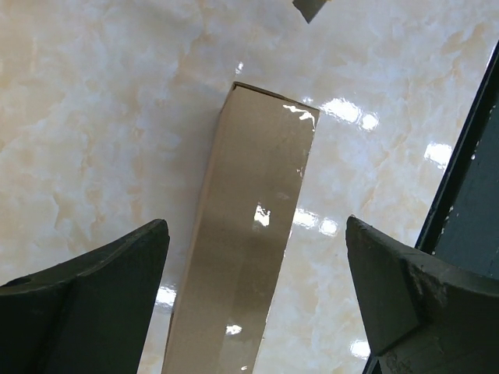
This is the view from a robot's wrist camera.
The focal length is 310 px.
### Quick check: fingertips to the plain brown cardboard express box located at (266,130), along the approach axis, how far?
1.9 in

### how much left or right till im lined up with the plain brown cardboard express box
right by 0.2 in

